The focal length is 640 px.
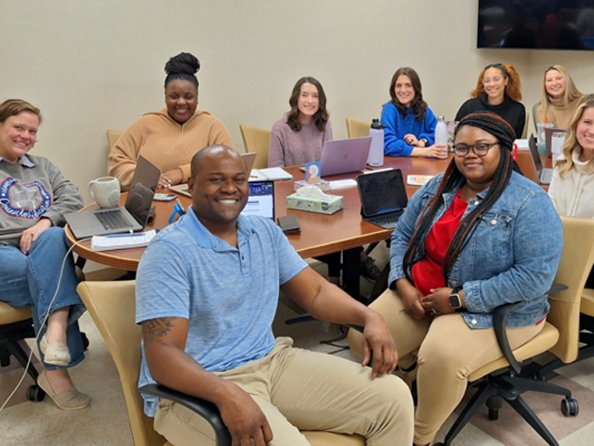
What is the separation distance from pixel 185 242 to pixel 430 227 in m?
0.93

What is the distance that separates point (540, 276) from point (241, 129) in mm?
2478

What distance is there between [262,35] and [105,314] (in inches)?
120

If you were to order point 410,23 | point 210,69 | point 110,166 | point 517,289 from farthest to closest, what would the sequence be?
point 410,23 → point 210,69 → point 110,166 → point 517,289

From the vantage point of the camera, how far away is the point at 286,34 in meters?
4.41

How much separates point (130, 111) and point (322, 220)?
6.04ft

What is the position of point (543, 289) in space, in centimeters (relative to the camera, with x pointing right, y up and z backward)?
(79, -21, -201)

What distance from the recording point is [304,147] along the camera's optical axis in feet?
12.5

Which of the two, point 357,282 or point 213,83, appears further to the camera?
point 213,83

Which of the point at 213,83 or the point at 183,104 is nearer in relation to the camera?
the point at 183,104

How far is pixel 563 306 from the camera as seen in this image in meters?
2.19

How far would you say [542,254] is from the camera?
6.43 ft

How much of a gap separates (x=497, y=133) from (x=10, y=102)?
198 cm

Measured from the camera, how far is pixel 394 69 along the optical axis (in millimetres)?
5055

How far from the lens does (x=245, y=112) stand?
4.38 meters

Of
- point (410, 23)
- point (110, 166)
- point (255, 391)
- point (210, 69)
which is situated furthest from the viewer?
point (410, 23)

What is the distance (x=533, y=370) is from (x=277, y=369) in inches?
52.3

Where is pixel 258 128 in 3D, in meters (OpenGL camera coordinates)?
(-0.24, 0.60, -4.09)

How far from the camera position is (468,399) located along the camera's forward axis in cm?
256

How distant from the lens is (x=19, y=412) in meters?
2.59

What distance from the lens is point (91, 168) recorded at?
3.86 meters

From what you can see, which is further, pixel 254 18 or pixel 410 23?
pixel 410 23

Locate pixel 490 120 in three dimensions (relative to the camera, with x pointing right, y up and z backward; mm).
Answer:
(631, 333, -2043)
